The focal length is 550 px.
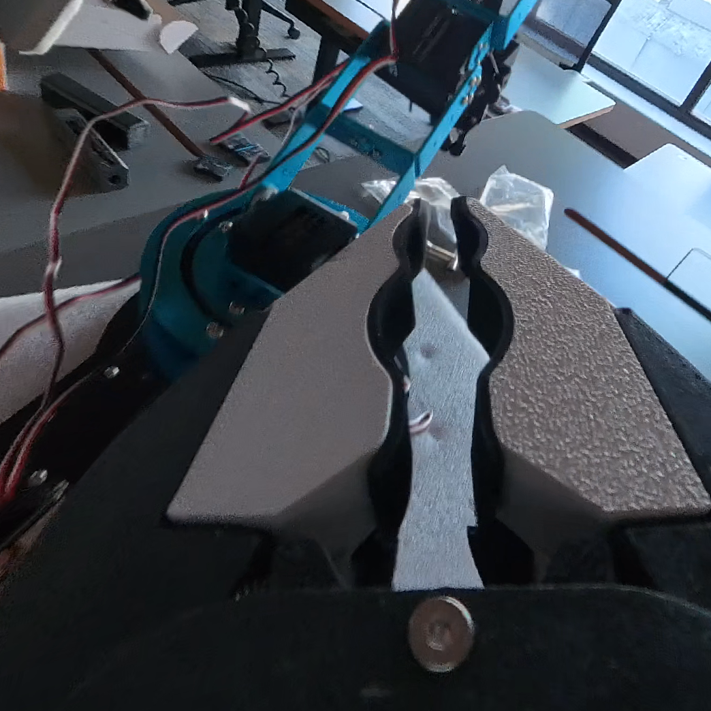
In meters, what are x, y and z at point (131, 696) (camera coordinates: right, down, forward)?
(-0.018, 0.027, 0.057)

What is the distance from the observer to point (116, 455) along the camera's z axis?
0.266 ft

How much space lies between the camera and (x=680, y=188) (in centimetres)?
151.0

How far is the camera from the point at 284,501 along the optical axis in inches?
2.85

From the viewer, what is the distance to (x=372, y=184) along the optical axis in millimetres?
447

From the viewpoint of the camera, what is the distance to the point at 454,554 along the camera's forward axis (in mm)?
280

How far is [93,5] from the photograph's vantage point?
929 mm

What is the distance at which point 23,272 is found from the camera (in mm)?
328

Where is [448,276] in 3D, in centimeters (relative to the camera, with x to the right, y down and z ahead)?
(7.2, -6.4, 40.5)

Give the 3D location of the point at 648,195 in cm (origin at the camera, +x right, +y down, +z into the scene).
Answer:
(34.5, -19.1, 57.5)

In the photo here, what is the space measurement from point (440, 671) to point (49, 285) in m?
0.225

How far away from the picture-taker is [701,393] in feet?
0.244

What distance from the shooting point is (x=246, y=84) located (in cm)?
248.6
